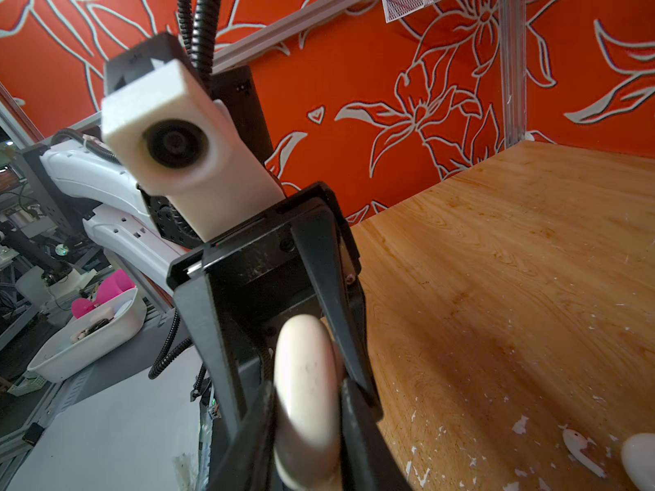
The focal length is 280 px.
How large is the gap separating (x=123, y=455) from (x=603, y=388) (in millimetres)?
610

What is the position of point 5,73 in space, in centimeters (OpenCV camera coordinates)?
(-59.0, -29.5, 45.2)

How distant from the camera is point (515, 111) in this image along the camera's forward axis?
738mm

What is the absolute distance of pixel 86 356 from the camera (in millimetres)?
612

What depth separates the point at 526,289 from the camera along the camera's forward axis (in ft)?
1.318

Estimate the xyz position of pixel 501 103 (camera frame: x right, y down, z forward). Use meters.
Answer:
(0.450, -0.348, 0.741)

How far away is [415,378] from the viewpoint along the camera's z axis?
13.97 inches

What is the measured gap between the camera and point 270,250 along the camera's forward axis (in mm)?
137

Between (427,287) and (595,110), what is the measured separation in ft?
1.682

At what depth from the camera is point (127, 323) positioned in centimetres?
63.9

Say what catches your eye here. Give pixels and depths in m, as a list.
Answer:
- earbud (578,442): 0.262 m

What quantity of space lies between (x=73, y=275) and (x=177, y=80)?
1.374 metres

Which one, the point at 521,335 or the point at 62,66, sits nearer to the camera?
the point at 521,335

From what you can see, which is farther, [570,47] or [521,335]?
[570,47]

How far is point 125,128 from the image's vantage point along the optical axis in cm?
7.5

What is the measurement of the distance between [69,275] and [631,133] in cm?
169.4

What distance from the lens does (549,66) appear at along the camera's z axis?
0.633 metres

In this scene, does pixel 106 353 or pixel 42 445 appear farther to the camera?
pixel 106 353
